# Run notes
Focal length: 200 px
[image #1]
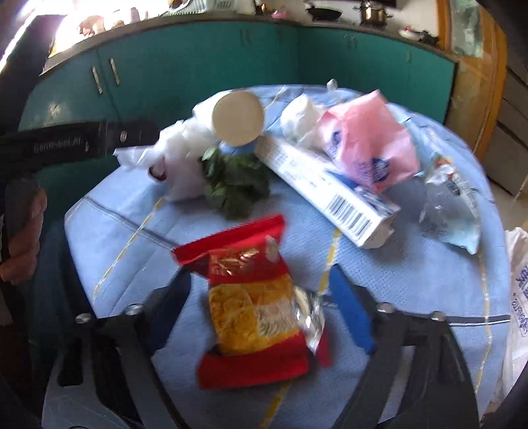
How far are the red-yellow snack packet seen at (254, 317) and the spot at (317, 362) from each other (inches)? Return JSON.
{"estimate_in": 1.8}
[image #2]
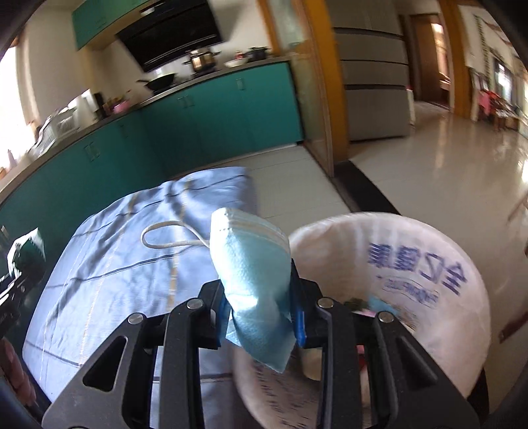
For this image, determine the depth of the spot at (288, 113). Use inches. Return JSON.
{"estimate_in": 59.9}
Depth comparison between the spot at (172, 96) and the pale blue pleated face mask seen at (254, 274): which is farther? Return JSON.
{"estimate": "spot at (172, 96)"}
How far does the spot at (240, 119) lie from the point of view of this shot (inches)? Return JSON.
{"estimate_in": 60.1}
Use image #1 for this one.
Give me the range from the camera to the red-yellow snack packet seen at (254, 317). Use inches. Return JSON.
{"estimate_in": 3.6}
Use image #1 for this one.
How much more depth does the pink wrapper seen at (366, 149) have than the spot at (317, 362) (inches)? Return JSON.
{"estimate_in": 1.1}
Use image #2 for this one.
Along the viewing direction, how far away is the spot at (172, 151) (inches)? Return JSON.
{"estimate_in": 64.0}
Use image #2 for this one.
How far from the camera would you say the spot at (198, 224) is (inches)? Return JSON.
{"estimate_in": 11.5}
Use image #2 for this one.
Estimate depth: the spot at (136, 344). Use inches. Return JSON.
{"estimate_in": 1.9}
